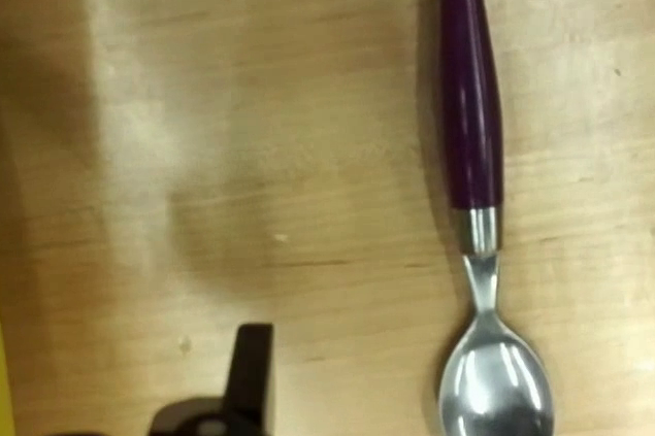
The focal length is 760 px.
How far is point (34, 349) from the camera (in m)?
0.197
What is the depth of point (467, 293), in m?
0.204
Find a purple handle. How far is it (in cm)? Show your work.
Location: (472, 113)
Opposite edges: (441, 61), (492, 58)
Apparent size = √((492 − 441)² + (61 − 58)²) = 51 px
Actual size ≈ 1.2 cm
Depth = focal length × actual size ÷ apparent size = 760 × 1.2 ÷ 51 = 17.9 cm
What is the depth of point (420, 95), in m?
0.186
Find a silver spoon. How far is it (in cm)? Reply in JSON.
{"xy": [495, 399], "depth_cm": 21.0}
